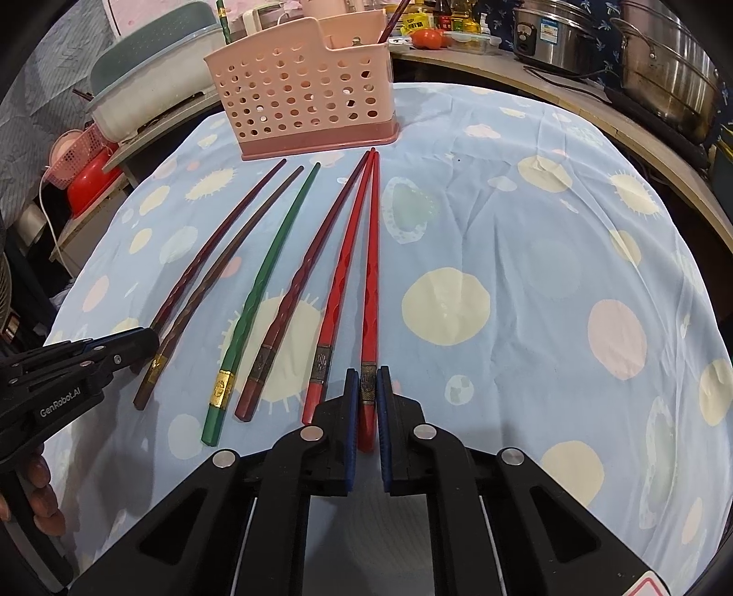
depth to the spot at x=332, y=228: 7.4in.
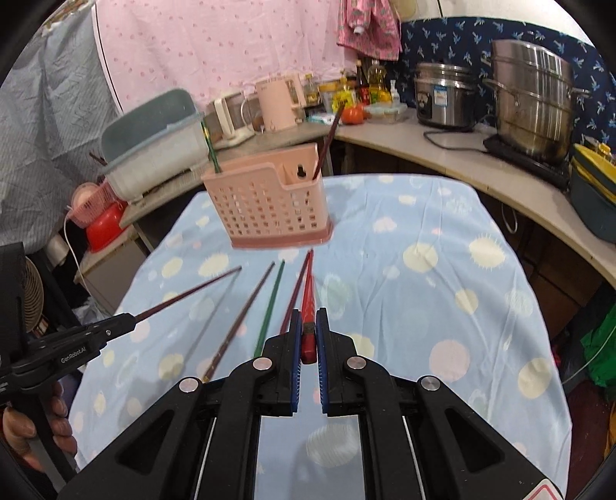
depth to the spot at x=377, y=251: 13.6in.
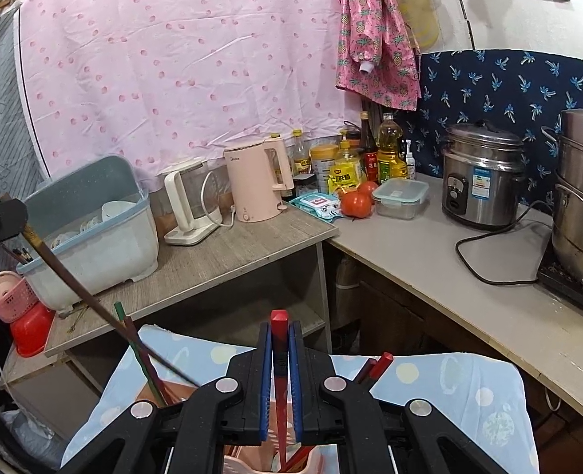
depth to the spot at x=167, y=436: 2.3in.
